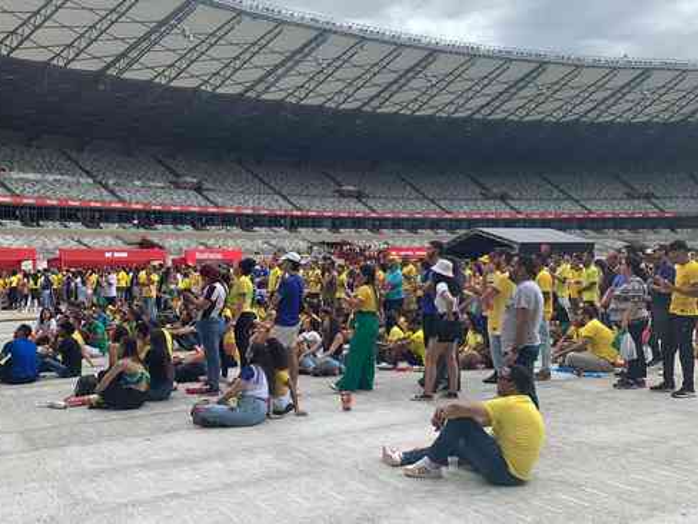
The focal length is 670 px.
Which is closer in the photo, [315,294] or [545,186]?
[315,294]

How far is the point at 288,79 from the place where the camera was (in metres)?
43.4

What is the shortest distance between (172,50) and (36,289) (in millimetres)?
16335

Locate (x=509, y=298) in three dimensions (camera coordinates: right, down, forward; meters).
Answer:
(2.06, 0.47, 8.61)

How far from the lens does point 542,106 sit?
180ft

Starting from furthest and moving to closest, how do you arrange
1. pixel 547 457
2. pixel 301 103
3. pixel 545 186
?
pixel 545 186, pixel 301 103, pixel 547 457

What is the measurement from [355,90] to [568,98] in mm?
18164

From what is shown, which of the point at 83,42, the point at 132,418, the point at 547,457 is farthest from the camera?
the point at 83,42

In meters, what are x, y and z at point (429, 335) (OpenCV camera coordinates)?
(1.01, 0.92, 8.42)

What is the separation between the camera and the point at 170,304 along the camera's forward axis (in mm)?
19544

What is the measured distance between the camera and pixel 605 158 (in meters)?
71.9

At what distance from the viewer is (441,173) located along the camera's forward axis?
6875cm

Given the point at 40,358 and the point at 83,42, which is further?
the point at 83,42

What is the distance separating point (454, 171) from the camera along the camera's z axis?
6940 centimetres

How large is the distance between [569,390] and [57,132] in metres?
48.9

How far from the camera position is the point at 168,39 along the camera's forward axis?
35255 mm

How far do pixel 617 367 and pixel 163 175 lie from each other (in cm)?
4700

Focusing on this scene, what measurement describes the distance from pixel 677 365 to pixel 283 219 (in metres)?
45.4

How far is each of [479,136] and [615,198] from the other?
17.7 m

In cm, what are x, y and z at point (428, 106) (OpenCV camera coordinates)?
(618, -1209, 5233)

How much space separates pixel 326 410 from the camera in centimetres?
784

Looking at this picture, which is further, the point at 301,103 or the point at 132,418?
the point at 301,103

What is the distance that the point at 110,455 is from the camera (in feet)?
19.1
